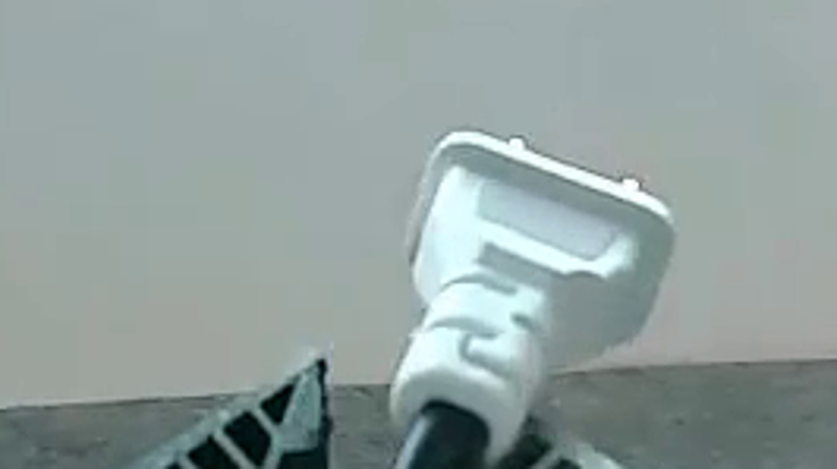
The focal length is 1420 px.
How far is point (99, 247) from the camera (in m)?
0.523
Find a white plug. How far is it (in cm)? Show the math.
Location: (539, 259)
Edges: (412, 273), (639, 327)
Apparent span = sqrt((639 - 412)^2 + (327 - 273)^2) = 233 px
True span: about 2.1 cm
Distance = focal length * true span / apparent span = 1420 * 2.1 / 233 = 12.8 cm
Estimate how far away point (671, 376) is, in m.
0.702
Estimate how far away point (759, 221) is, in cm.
67.6
